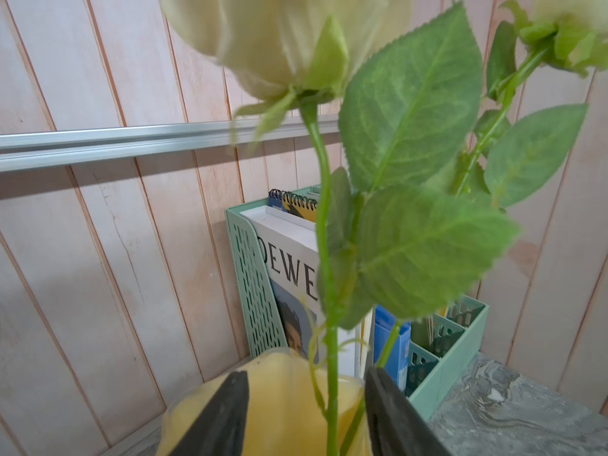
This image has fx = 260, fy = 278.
Please tell me the depth of the spot at pixel (76, 159) as seen from the camera. Answer: Roughly 10.4 inches
From this vantage point, how far off is the spot at pixel (588, 84)? Answer: Roughly 12.4 inches
Based on this photo, what's the distance between the spot at pixel (238, 237) and the spot at pixel (76, 159)? Answer: Roughly 7.2 inches
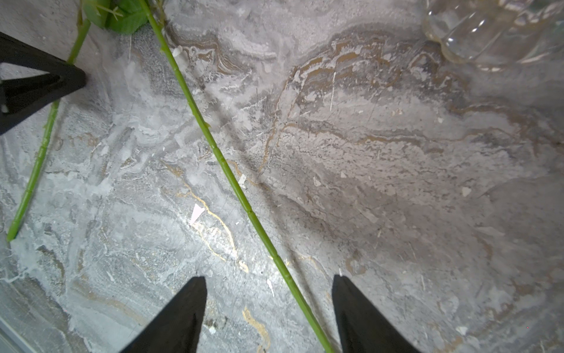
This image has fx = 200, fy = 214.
Please tell me the depth of the spot at pixel (433, 85) as seen from the camera. Answer: Roughly 5.2 inches
From this vantage point, how far off is the spot at pixel (115, 202)? Answer: Roughly 7.4 inches
Based on this photo, what's the distance between the spot at pixel (119, 96) and the spot at pixel (485, 64)? Answer: Roughly 11.2 inches
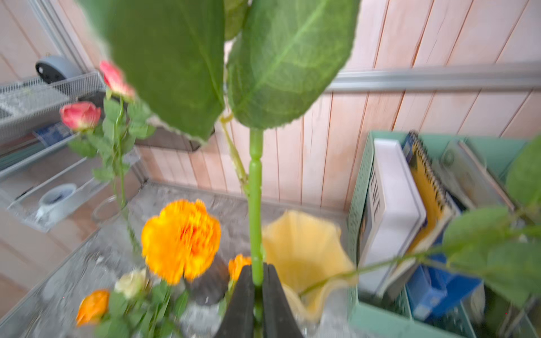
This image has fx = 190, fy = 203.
Please tell me the depth of the spot at pixel (328, 258) as seen from the camera. Answer: Roughly 12.1 inches
From this vantage point, how far off is the spot at pixel (97, 321)? Answer: Roughly 16.8 inches
Based on this photo, what's the distance between the spot at pixel (108, 307) and the spot at pixel (75, 46)? Answer: Roughly 26.7 inches
